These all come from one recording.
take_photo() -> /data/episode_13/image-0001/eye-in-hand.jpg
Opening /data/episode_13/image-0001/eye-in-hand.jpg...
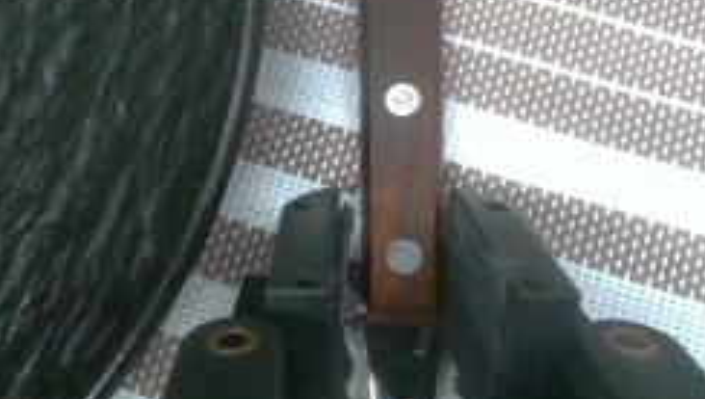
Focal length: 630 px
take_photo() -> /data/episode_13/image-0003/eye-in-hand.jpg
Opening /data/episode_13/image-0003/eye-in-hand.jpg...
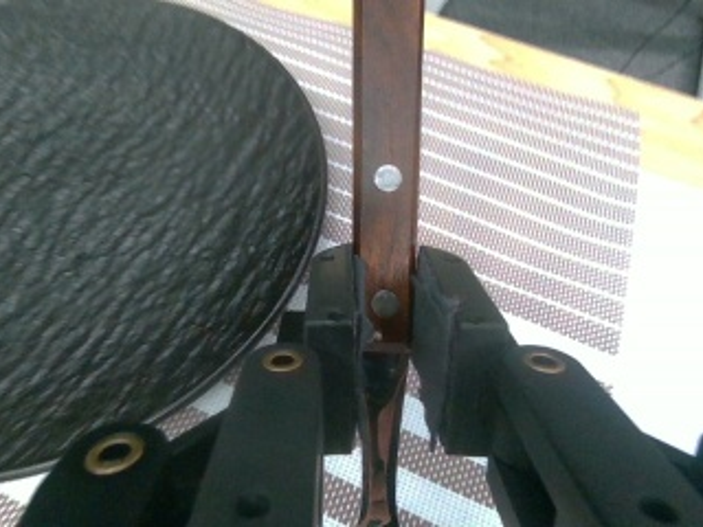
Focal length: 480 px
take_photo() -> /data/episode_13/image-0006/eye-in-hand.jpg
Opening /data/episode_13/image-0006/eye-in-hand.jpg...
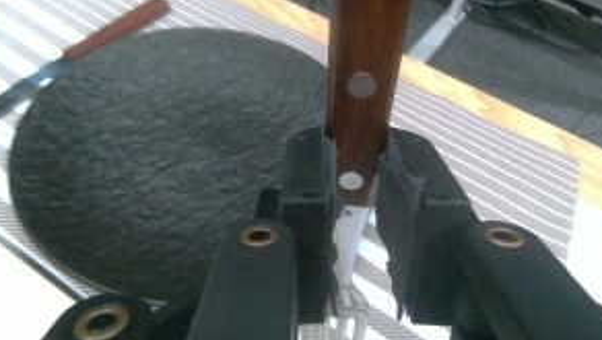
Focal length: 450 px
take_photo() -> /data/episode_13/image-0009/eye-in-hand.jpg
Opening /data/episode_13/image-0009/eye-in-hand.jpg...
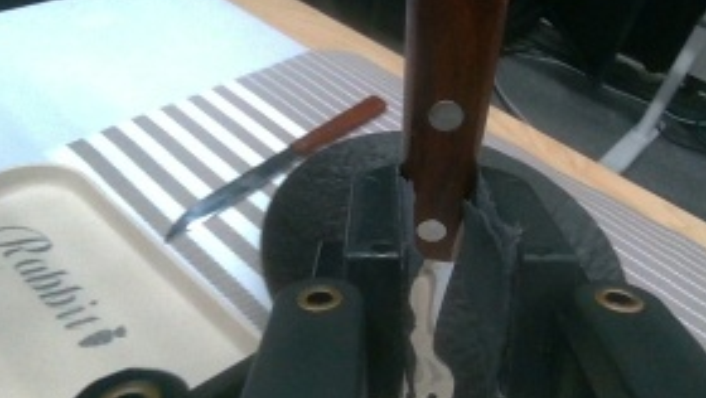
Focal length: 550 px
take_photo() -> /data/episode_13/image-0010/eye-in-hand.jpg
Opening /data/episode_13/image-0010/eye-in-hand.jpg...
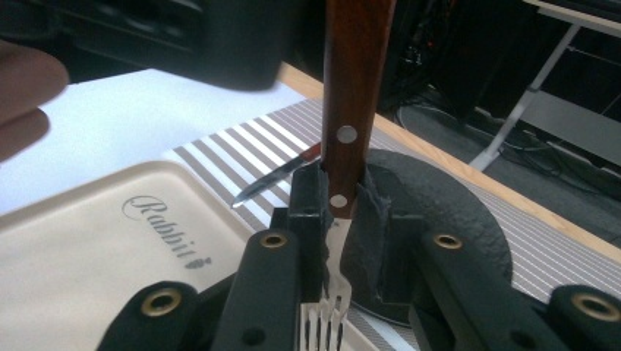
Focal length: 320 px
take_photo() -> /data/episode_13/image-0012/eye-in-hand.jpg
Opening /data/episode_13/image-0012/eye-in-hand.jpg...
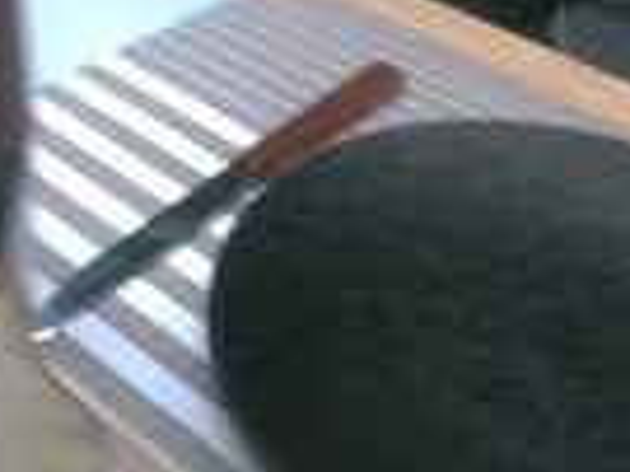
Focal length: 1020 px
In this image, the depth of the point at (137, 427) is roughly 0.28 metres.
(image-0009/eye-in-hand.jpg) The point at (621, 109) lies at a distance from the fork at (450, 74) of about 1.92 metres.
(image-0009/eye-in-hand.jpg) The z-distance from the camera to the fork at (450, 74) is 0.08 metres.
